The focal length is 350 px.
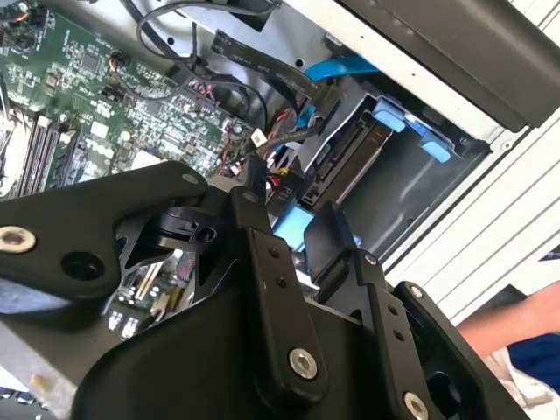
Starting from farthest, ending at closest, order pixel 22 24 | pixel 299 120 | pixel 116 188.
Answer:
pixel 22 24 > pixel 299 120 > pixel 116 188

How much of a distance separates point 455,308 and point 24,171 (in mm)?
528

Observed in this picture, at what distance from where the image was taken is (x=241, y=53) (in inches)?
5.27

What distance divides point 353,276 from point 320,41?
15.2 cm

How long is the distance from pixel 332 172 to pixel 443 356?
118 mm

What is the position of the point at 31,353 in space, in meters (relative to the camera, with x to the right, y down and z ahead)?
(-0.042, 0.025, 0.058)

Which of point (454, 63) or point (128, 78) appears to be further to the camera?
point (128, 78)

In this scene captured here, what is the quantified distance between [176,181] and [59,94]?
10.58 inches

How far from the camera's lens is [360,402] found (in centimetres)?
7.3

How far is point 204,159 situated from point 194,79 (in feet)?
0.244

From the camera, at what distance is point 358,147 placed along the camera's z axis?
18.9 centimetres

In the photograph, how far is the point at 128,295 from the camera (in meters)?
0.411

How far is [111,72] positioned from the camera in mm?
291

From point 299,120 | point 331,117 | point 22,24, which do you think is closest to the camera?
point 331,117

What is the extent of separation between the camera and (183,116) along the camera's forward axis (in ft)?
1.017

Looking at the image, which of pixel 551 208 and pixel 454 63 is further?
pixel 551 208

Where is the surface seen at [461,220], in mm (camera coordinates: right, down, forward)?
(206, 14, 389)

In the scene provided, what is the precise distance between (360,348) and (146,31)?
0.957 ft

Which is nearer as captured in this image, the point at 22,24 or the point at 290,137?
the point at 290,137

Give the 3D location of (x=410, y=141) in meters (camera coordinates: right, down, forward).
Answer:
(0.094, -0.048, 0.247)

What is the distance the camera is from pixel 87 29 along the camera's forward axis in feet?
0.925

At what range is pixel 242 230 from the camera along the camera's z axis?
0.329ft

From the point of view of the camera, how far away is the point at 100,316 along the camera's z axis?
0.067m
